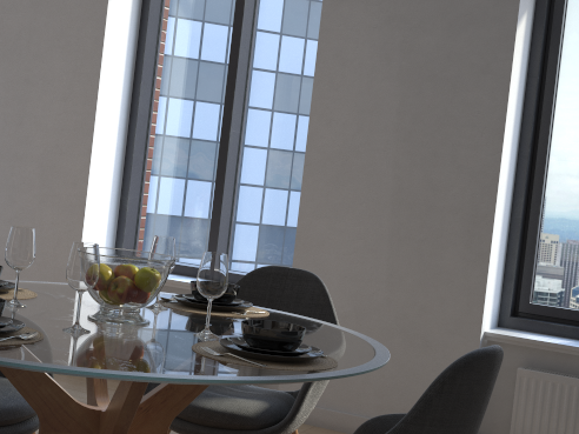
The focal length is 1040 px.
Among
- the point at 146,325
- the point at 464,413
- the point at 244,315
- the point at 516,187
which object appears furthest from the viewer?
the point at 516,187

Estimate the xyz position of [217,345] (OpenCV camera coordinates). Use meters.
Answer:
(-0.18, 0.32, 2.62)

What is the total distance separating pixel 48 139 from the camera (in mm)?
5966

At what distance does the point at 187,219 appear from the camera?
612cm

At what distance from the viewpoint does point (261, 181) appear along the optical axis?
5.93 m

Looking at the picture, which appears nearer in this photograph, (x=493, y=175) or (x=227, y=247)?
(x=493, y=175)

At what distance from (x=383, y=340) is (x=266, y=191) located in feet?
4.05

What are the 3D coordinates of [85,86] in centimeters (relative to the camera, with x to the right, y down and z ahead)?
(-116, -74, 587)

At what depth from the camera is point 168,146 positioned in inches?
243

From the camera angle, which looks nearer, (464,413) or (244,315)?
(464,413)

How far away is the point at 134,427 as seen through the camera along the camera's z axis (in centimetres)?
288

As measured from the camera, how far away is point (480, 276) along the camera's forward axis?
4.94 m

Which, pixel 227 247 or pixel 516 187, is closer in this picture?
pixel 516 187

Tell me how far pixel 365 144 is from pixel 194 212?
4.42 feet

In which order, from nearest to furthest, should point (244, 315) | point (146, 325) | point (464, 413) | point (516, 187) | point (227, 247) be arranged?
point (464, 413), point (146, 325), point (244, 315), point (516, 187), point (227, 247)

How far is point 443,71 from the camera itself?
5.03 meters

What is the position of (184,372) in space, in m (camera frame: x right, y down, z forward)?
(-0.22, 0.33, 2.23)

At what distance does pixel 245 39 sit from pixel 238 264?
1.28m

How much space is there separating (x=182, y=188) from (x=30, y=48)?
3.95 feet

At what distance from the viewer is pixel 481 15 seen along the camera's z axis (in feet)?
16.3

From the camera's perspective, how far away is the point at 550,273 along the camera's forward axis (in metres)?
5.27

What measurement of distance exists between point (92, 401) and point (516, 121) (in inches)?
113

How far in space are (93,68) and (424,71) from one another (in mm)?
1930
